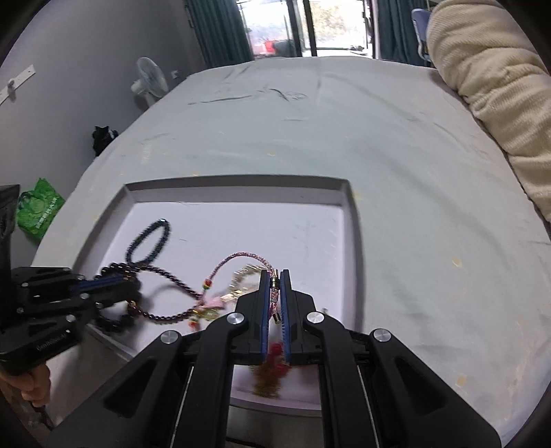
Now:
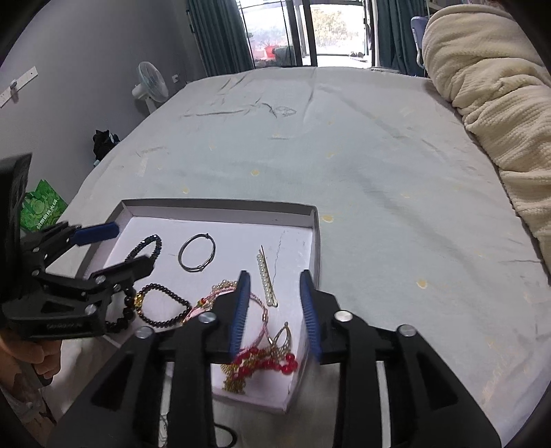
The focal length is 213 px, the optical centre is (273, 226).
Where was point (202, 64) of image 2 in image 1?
[202, 59]
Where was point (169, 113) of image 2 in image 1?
[172, 103]
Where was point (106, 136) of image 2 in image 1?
[106, 132]
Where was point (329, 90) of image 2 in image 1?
[337, 77]
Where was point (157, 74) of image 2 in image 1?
[157, 70]
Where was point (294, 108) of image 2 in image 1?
[305, 93]
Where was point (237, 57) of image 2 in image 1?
[236, 51]
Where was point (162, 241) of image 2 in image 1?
[170, 226]
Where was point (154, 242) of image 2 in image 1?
[161, 227]
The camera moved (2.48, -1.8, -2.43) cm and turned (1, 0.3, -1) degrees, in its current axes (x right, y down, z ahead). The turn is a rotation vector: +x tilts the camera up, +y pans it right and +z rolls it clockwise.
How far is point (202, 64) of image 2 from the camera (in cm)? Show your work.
In image 1: (202, 59)
Lens distortion: too large to triangulate
Estimated depth ~ 170.5 cm
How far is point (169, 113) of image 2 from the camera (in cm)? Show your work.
In image 1: (172, 103)
Lens distortion: too large to triangulate
Estimated depth ~ 59.0 cm
